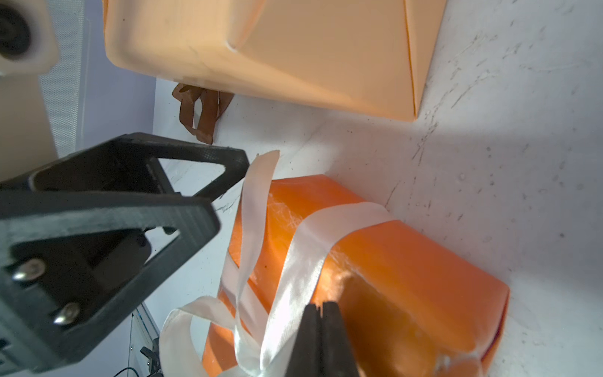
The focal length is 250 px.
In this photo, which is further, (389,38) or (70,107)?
(70,107)

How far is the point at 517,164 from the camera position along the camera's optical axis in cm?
11.7

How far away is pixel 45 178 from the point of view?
122 mm

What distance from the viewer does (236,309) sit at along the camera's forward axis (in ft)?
0.444

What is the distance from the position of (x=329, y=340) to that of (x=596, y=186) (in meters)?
0.126

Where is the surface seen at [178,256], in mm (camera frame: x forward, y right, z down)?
(109, -51, 26)

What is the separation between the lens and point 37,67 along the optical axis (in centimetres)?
12.2

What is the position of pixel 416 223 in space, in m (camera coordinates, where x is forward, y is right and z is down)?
(0.154, 0.073, 0.020)

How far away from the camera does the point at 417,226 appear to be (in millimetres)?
153

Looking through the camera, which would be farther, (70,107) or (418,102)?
(70,107)

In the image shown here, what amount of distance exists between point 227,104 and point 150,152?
0.197 meters

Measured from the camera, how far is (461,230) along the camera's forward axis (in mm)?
136

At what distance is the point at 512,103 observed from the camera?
11.7 cm

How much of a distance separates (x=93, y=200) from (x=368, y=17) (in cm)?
12.3

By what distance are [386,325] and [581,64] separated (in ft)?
0.441

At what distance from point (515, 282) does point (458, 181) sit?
0.053 m

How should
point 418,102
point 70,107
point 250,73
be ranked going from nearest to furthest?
point 250,73
point 418,102
point 70,107

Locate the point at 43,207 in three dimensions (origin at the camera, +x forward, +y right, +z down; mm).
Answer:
(92, -88, 6)

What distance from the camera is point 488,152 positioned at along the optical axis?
125 mm

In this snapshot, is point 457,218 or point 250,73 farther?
point 457,218

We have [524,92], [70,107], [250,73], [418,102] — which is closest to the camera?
[250,73]

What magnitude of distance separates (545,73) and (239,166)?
0.166m

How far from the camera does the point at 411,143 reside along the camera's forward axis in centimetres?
15.5
